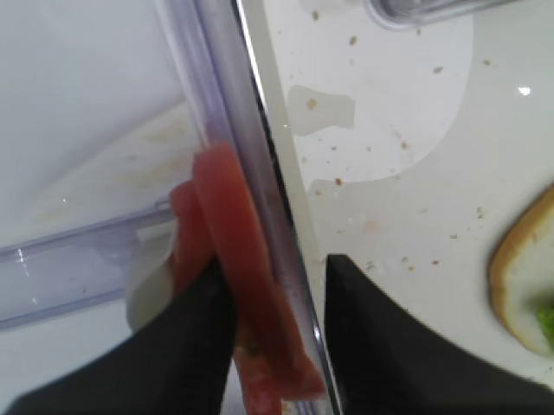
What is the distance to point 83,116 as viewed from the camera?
146mm

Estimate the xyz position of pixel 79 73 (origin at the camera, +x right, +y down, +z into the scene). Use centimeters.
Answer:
(-6.5, -3.7, 14.0)

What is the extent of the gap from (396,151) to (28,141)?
0.132m

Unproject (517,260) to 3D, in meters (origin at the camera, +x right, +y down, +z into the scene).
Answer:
(0.098, 0.030, 0.175)

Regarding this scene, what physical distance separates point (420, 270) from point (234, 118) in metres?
0.105

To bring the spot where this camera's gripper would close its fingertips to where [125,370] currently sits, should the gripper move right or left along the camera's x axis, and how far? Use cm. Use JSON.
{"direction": "left", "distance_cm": 2.4}

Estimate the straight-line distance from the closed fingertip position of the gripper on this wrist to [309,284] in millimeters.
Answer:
64

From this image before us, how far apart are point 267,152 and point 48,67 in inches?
3.05

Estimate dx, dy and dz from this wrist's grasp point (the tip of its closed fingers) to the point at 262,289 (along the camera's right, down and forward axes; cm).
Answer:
(-0.5, -0.3, -1.9)

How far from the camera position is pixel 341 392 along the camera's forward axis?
0.101 metres

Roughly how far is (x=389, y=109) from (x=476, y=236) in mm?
72

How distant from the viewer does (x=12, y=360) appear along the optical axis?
182mm

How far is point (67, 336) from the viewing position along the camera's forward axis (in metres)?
0.181

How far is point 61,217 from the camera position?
6.27 inches

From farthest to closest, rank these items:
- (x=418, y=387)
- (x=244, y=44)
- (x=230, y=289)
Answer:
(x=244, y=44) → (x=230, y=289) → (x=418, y=387)

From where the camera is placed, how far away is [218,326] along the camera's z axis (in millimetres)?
95

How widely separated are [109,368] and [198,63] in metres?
0.104

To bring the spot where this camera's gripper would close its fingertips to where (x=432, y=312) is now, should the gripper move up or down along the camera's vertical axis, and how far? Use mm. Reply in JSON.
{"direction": "down", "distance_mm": 30}

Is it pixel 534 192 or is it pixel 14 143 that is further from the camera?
pixel 534 192

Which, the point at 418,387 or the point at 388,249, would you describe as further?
the point at 388,249

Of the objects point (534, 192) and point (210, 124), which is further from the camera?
point (534, 192)

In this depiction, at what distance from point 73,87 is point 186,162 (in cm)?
4.4

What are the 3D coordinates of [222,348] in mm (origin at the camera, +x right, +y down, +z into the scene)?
(-13, 38, 100)

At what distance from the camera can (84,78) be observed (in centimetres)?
14.1

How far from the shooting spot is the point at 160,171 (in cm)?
15.7

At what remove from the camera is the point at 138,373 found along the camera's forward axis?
2.49 inches

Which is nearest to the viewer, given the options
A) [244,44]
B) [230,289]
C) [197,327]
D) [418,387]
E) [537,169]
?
[418,387]
